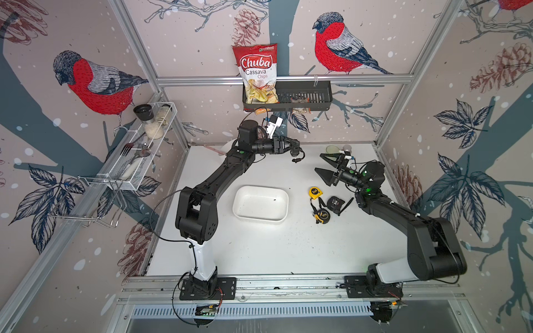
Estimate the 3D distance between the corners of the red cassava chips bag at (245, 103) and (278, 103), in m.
0.15
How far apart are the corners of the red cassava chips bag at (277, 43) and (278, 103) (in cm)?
23.8
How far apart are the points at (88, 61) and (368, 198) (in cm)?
99.7
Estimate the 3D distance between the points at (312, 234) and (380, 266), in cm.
29.0
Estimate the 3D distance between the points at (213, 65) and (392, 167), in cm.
109.1
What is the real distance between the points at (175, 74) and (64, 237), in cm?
73.3
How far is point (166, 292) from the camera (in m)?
0.75
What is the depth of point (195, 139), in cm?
125.4
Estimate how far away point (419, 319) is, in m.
0.69
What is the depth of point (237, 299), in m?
0.73
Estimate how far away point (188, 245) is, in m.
0.54
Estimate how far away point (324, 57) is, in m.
0.91
